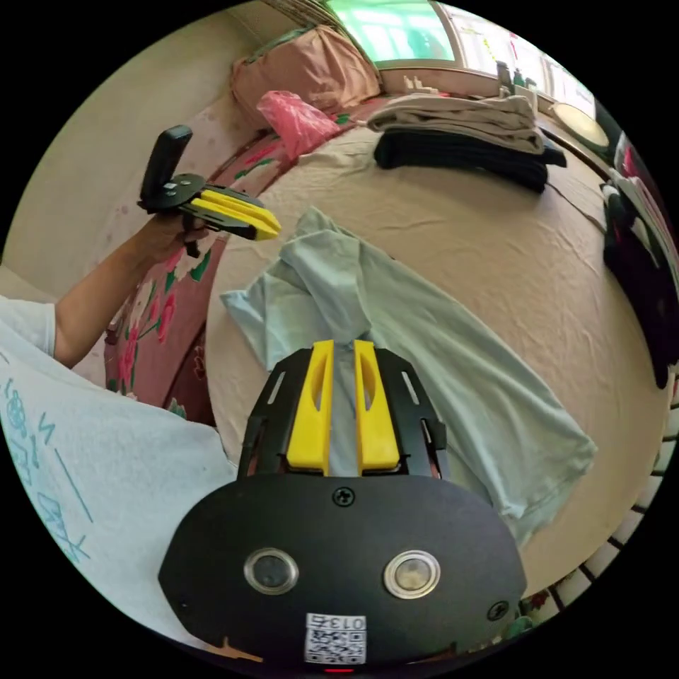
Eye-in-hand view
Query: Depth reading at the blue t-shirt at column 425, row 355?
Result: 22.4 centimetres.
